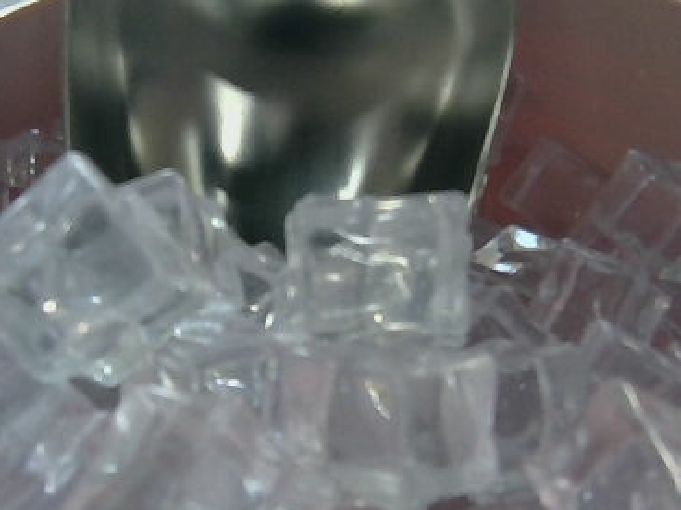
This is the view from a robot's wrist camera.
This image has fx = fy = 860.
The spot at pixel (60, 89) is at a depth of 20.9 centimeters.
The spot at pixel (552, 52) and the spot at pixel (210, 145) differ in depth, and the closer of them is the spot at pixel (210, 145).
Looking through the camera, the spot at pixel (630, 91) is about 22.3 centimeters away.
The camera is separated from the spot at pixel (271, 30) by 19.7 centimeters.
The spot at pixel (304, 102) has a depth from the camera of 20.0 centimeters.
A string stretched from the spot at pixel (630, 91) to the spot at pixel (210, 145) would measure 10.6 centimeters.
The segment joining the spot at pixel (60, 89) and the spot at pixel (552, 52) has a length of 12.4 centimeters.
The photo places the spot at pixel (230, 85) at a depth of 19.9 centimeters.
